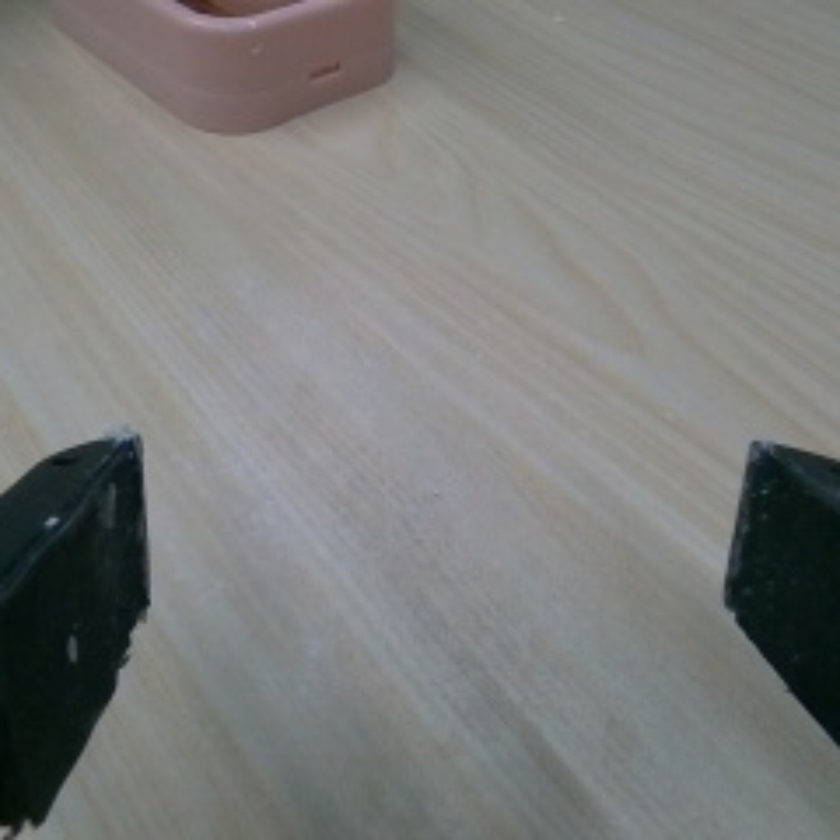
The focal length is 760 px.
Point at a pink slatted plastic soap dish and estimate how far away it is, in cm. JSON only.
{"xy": [243, 61], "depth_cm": 22.8}
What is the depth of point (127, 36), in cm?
24.4
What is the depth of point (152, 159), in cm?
22.8
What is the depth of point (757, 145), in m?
0.247
